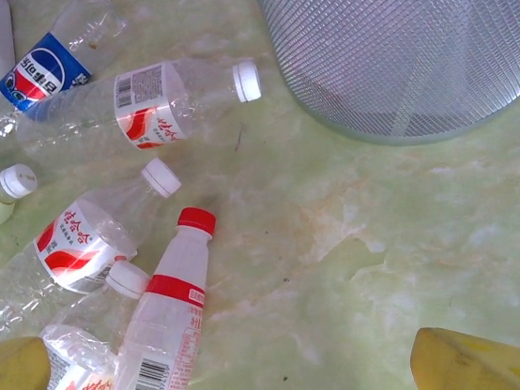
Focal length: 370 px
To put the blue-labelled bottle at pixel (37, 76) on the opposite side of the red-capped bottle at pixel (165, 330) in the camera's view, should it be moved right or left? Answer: right
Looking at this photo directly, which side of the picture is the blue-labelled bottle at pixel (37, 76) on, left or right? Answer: left
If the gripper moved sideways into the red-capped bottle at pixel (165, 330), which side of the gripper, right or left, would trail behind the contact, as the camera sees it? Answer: right
